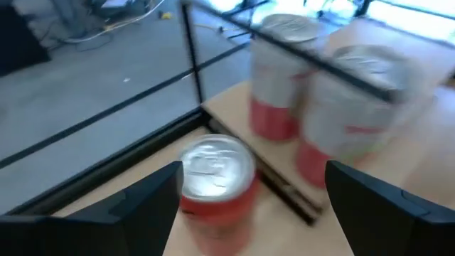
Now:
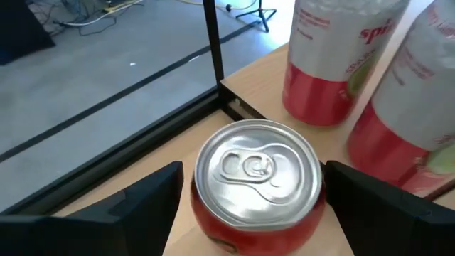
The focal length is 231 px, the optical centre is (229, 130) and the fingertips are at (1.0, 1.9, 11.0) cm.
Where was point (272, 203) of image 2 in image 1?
[221, 187]
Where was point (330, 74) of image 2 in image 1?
[277, 102]
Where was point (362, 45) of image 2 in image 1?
[293, 84]
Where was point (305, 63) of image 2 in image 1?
[260, 95]
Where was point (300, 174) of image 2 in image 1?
[239, 169]
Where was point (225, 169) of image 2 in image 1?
[192, 166]
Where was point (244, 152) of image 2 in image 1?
[206, 155]
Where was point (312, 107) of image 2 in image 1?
[269, 126]
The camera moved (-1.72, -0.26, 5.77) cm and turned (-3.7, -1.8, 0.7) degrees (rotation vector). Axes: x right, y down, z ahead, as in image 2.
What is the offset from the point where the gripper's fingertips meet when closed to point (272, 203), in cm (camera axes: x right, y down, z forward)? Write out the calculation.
Match in image 1: (221, 187)
Lens distortion: small
Without the rotation = (221, 187) rotated by (3.7, 1.8, -0.7) degrees = (229, 171)
Shift in x = 229 - 272 = -43 px
Pixels from centre = 229 - 229 = 0 px
Depth = (focal length * move right - pixels from centre * move ahead) / shift = (231 * (-1.72) - 0 * 5.77) / (-43) = (-397.32 - 0) / (-43) = -397.32 / (-43) = 9.2 cm
Right of the camera = (x - centre x) * depth / focal length = (272 - 229) * 9.2 / 231 = 1.7 cm
Down from the camera = (y - centre y) * depth / focal length = (203 - 130) * 9.2 / 231 = 2.9 cm
Offset = (right, down, depth) - fingertips = (1.7, 2.9, 9.2) - (1.0, 1.9, 11.0) = (0.7, 1.0, -1.8) cm
Between the fingers? yes
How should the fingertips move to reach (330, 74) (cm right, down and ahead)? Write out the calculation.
Match in image 1: (277, 102)
Lens distortion: small
Without the rotation = (277, 102) rotated by (3.7, 1.8, -0.7) degrees = (285, 86)
Shift in x = 285 - 330 = -45 px
Pixels from centre = 285 - 229 = 56 px
Depth = (focal length * move right - pixels from centre * move ahead) / shift = (231 * (-1.72) - 56 * 5.77) / (-45) = (-397.32 - 323.12) / (-45) = -720.44 / (-45) = 16.0 cm
Right of the camera = (x - centre x) * depth / focal length = (330 - 229) * 16.0 / 231 = 7.0 cm
Down from the camera = (y - centre y) * depth / focal length = (74 - 130) * 16.0 / 231 = -3.9 cm
Offset = (right, down, depth) - fingertips = (7.0, -3.9, 16.0) - (1.0, 1.9, 11.0) = (6.0, -5.8, 5.0) cm
Between the fingers? no
